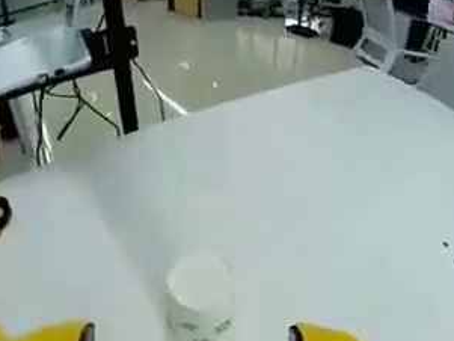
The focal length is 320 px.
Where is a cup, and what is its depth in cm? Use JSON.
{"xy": [198, 279], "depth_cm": 23.1}
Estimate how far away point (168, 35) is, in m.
3.75
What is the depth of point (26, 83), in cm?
39.0
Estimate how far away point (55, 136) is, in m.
1.94
